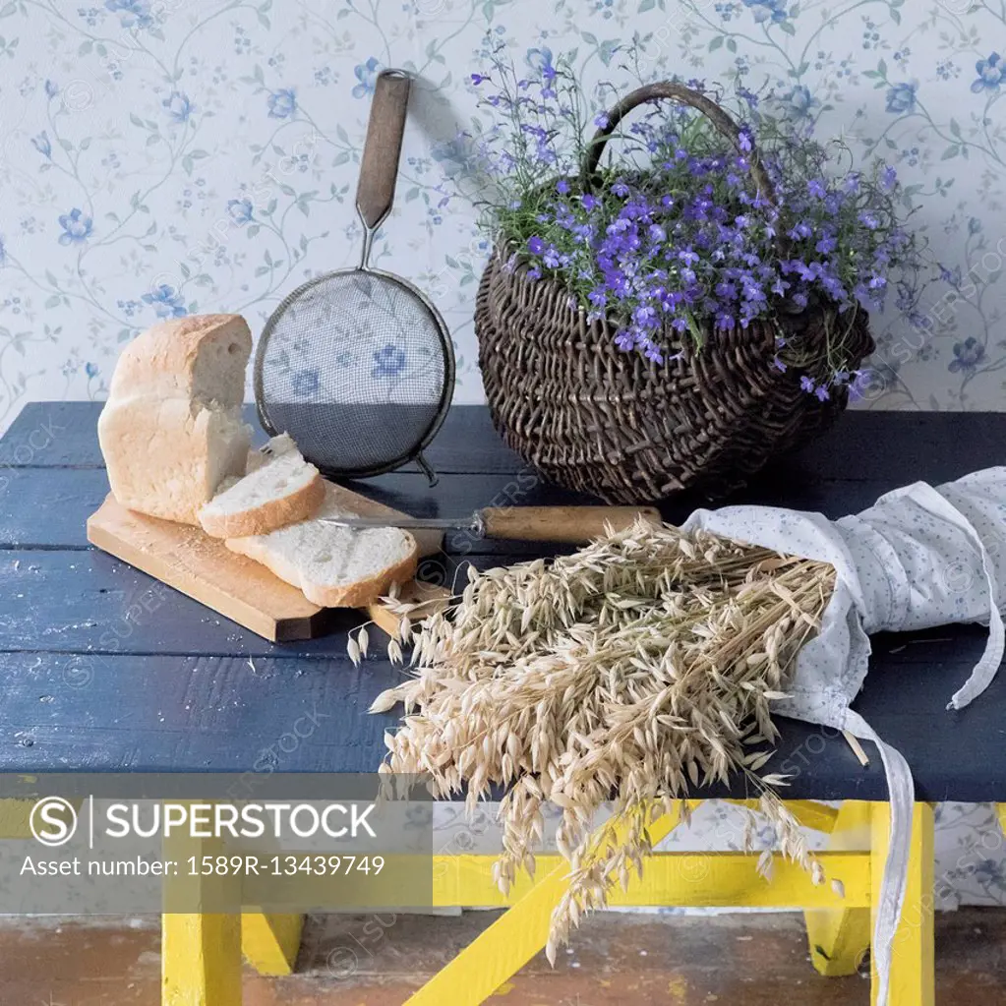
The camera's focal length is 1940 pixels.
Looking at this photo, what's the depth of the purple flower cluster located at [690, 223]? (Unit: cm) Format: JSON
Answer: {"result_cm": 142.4}
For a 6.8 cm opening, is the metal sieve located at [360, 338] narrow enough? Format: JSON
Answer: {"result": false}
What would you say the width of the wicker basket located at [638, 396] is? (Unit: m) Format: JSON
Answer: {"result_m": 0.319}
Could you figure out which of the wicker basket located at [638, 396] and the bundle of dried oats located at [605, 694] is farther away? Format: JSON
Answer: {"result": "wicker basket"}
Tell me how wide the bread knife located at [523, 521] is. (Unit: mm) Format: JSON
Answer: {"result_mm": 25}
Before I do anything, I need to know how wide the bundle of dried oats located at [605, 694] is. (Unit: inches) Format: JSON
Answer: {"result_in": 8.3}
